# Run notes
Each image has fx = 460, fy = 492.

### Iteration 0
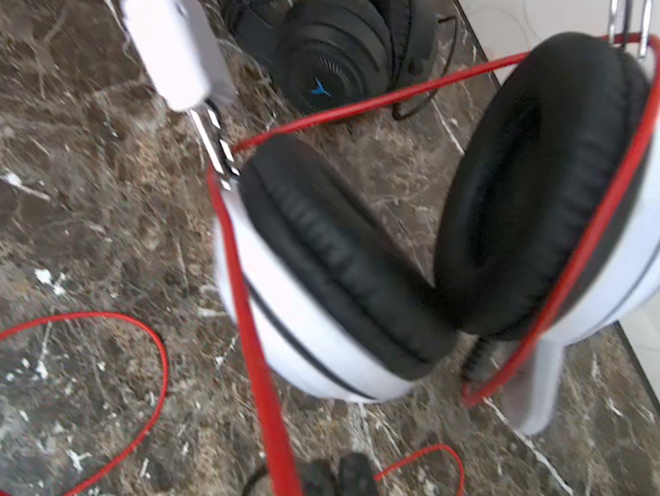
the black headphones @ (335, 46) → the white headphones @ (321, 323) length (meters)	0.246

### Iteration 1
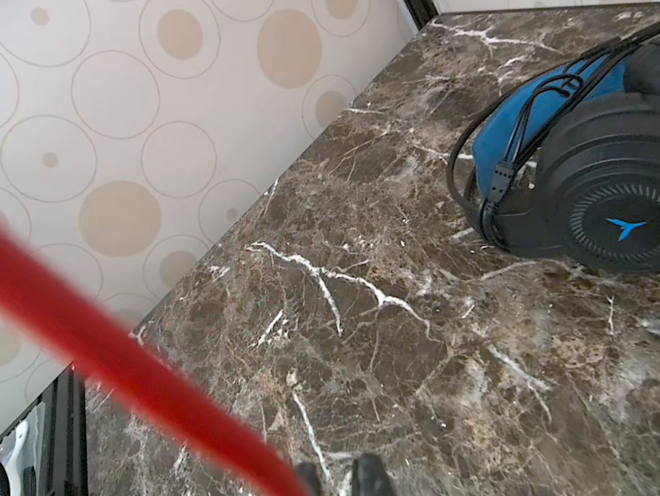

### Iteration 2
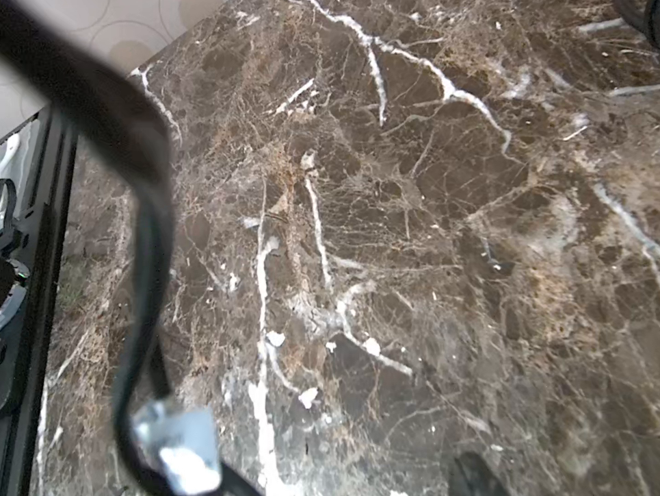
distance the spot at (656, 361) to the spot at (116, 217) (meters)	0.381
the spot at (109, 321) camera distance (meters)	0.332
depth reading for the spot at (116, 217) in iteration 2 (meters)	0.395
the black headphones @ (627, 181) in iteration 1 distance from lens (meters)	0.236
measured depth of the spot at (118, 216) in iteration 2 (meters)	0.393
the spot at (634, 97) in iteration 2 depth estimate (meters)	0.226
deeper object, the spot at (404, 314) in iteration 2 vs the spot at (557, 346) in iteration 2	spot at (404, 314) in iteration 2
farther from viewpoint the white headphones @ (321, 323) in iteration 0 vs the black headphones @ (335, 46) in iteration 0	black headphones
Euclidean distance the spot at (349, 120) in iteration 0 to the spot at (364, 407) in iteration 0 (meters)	0.242
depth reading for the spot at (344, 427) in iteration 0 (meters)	0.388
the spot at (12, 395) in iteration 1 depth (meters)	0.667
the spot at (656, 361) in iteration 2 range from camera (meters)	0.173
